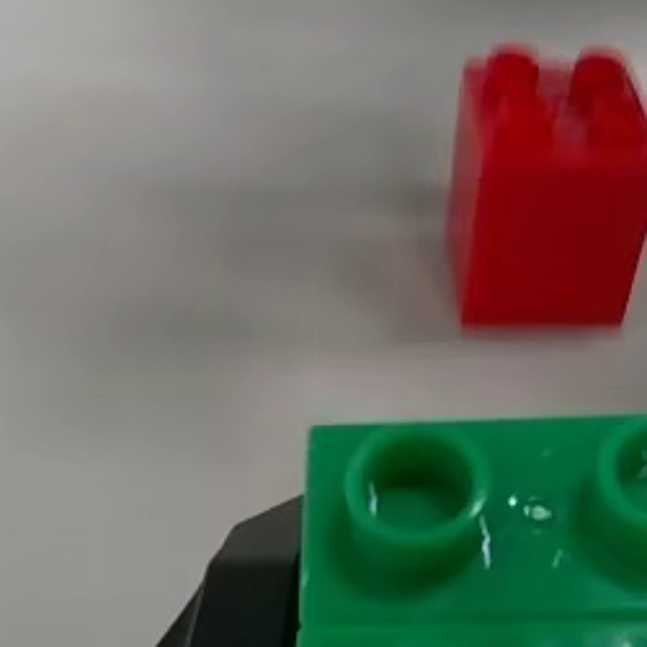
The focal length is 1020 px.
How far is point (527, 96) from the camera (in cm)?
16.9
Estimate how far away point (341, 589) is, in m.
0.069
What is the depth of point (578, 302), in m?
0.184
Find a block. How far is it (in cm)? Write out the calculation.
Pixel: (555, 181)
Edges: (556, 65), (556, 326)
Apparent span = 326 - 65 = 261 px
Physical span ≈ 4.5 cm
Distance = focal length · physical span / apparent span = 1020 · 4.5 / 261 = 17.6 cm
